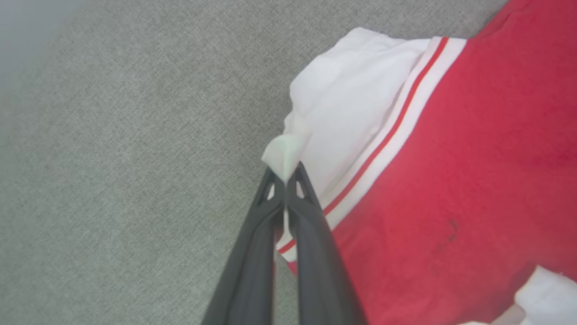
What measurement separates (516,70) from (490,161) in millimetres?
65

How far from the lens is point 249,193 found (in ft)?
0.530

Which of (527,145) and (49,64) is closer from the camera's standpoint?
(527,145)

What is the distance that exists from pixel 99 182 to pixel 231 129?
10.1 cm

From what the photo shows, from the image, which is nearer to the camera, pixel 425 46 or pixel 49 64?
pixel 425 46

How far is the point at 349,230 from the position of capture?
15.5cm

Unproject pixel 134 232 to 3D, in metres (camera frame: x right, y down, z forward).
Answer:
(-0.103, 0.047, 0.168)

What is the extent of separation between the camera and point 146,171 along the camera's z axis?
168 mm

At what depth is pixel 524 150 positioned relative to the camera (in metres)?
0.152

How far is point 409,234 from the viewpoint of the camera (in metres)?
0.157

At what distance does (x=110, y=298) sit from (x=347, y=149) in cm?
18.9

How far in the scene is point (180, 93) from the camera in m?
0.168

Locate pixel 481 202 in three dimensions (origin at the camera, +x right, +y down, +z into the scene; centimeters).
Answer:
(12.9, 2.7, 15.5)

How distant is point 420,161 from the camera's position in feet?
0.515

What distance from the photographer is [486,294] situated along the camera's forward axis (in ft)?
0.520

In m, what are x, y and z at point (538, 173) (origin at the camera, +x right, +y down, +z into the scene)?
(0.169, 0.008, 0.151)

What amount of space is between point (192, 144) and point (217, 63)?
58 mm

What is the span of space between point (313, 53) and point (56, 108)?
0.639ft

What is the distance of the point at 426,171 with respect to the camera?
6.18 inches

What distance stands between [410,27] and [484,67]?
0.058 metres
